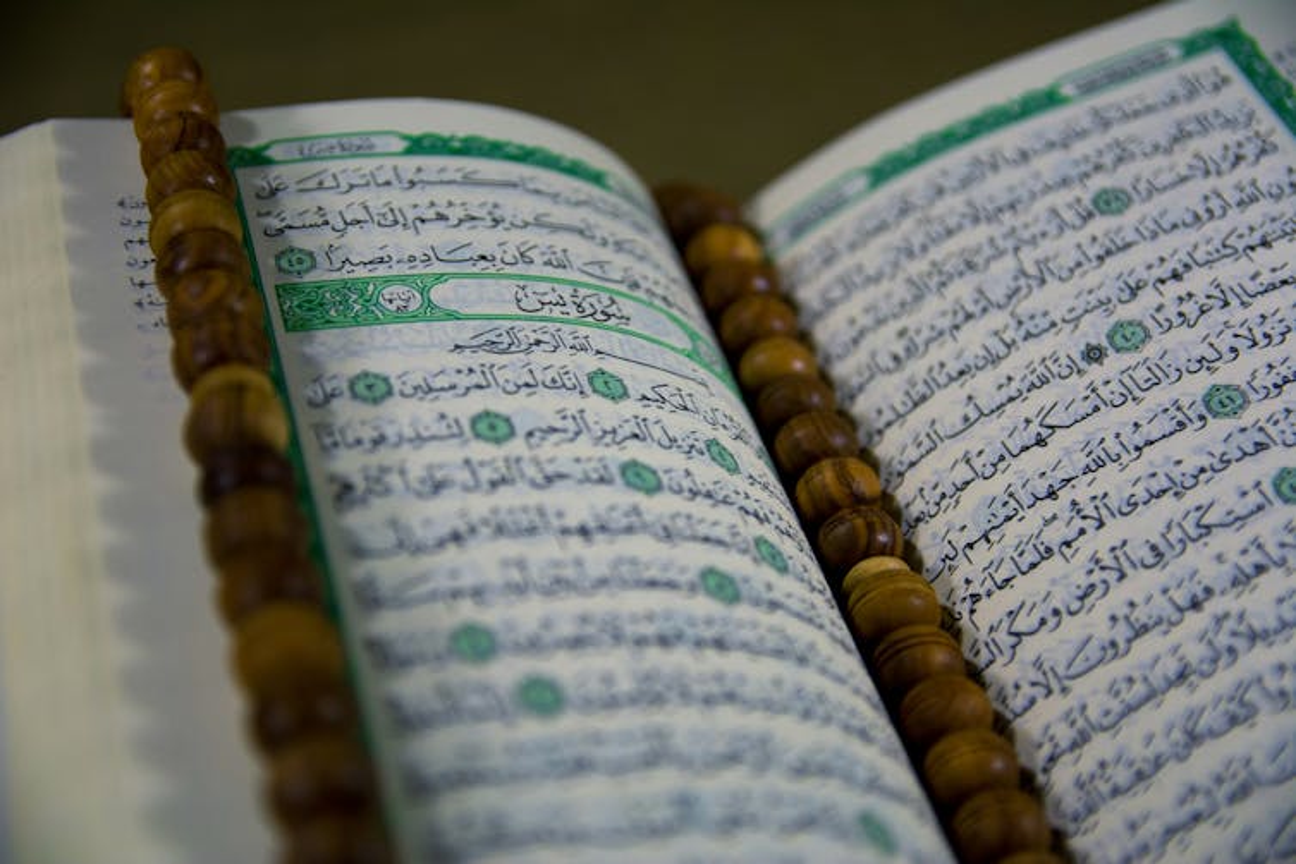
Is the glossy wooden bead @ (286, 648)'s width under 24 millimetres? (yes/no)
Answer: yes
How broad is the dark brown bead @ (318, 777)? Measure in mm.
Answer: 10
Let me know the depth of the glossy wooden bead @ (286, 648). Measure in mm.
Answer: 211
